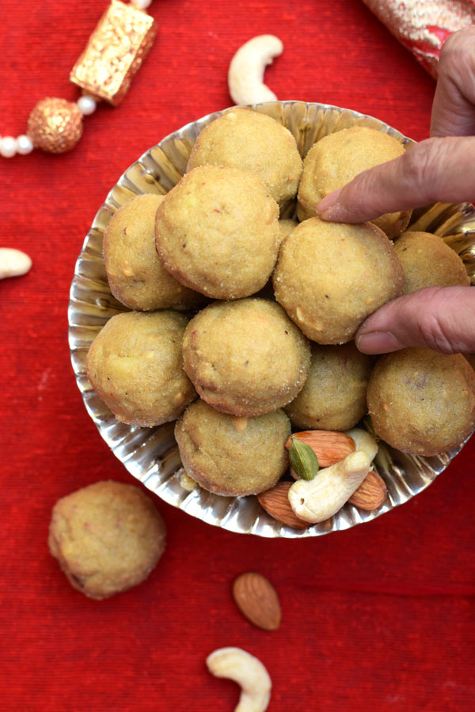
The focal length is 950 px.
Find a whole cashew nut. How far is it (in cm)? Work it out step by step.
Position in the image: (329, 488)
Endpoints: (295, 513), (370, 457)
Apparent span = √((370 − 295)² + (513 − 457)²) = 94 px
Actual span ≈ 3.0 cm
Distance = focal length × actual span ÷ apparent span = 950 × 3.0 ÷ 94 = 30.3 cm
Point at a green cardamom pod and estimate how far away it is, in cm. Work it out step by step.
Position in the image: (303, 460)
Endpoints: (292, 436), (312, 479)
Apparent span = √((312 − 292)² + (479 − 436)²) = 47 px
Actual span ≈ 1.5 cm
Distance = focal length × actual span ÷ apparent span = 950 × 1.5 ÷ 47 = 30.3 cm
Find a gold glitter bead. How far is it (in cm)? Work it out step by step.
Position in the image: (55, 125)
Endpoints: (48, 152), (62, 99)
Apparent span = √((62 − 48)² + (152 − 99)²) = 55 px
Actual span ≈ 2.2 cm
Distance = focal length × actual span ÷ apparent span = 950 × 2.2 ÷ 55 = 38.0 cm
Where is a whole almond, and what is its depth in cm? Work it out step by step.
Position in the image: (325, 445)
Endpoints: (289, 437), (354, 451)
Apparent span = √((354 − 289)² + (451 − 437)²) = 66 px
Actual span ≈ 2.2 cm
Distance = focal length × actual span ÷ apparent span = 950 × 2.2 ÷ 66 = 31.7 cm
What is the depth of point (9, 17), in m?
0.395
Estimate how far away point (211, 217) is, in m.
0.276
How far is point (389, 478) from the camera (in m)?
0.333
